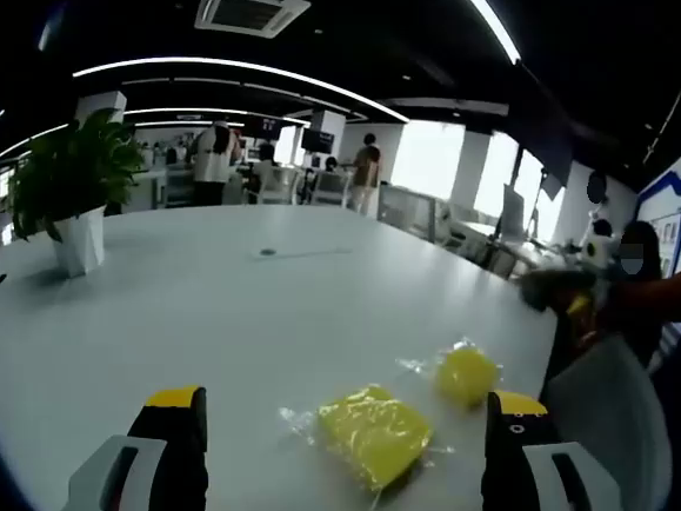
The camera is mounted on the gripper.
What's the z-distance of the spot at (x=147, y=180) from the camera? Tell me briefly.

Depth: 2.093 meters.

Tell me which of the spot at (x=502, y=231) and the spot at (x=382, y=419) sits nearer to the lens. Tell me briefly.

The closer one is the spot at (x=382, y=419).

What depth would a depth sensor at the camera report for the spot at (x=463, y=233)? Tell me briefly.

Estimated at 2.185 meters.

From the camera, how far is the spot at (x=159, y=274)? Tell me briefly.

Its depth is about 0.378 meters.

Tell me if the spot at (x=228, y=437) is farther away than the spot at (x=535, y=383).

no

